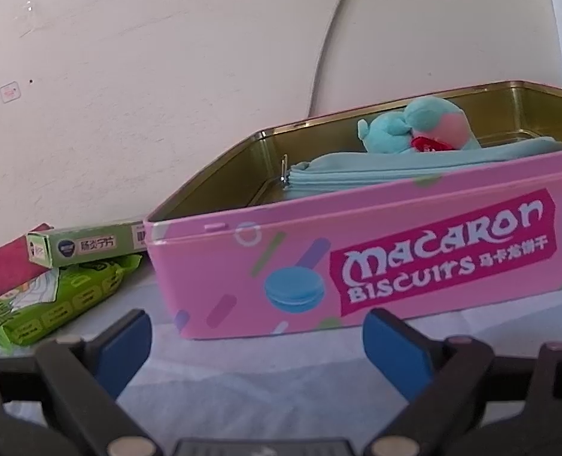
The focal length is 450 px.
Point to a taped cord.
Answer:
[325,41]

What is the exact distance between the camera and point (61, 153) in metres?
0.53

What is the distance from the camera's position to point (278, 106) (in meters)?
0.52

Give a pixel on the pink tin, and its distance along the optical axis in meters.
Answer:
(432, 263), 0.196 meters

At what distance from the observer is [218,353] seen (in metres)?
0.23

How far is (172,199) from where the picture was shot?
0.884ft

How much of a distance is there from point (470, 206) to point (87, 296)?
0.26 meters

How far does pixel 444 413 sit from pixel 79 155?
56.3 centimetres

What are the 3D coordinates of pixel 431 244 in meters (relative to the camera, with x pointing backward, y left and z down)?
(-0.192, -0.068, 0.007)

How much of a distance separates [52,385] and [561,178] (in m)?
0.20

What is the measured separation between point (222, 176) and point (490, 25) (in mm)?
399

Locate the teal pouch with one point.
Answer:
(402, 170)

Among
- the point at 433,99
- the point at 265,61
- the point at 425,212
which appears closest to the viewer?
the point at 425,212

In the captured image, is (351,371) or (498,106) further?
(498,106)

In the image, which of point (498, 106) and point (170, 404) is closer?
point (170, 404)

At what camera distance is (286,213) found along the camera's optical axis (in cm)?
19.8

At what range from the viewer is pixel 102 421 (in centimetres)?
6.2

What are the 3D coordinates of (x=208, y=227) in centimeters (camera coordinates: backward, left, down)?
(-20.9, 3.4, 0.0)

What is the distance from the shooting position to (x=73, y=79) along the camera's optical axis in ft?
1.63

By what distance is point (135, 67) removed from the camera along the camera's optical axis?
495 millimetres
